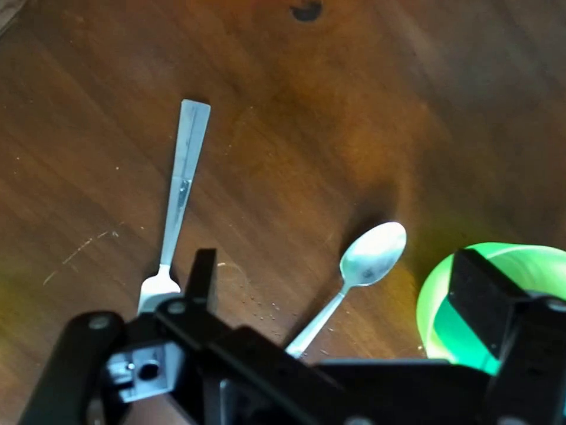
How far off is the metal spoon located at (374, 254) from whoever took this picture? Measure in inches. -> 12.3 in.
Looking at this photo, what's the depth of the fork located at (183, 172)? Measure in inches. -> 11.3 in.
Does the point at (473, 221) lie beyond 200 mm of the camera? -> Yes.
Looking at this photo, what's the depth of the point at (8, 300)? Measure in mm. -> 295 mm.
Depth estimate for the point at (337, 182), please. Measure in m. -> 0.304 m.
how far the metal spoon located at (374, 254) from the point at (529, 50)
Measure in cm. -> 16.9 cm.
